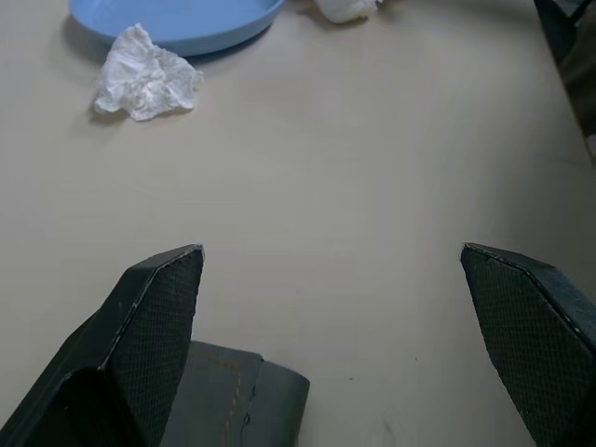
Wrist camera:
Query: Does the tissue at pixel (145, 81) fit in 4 cm of space side to side? (Y/N)
Result: N
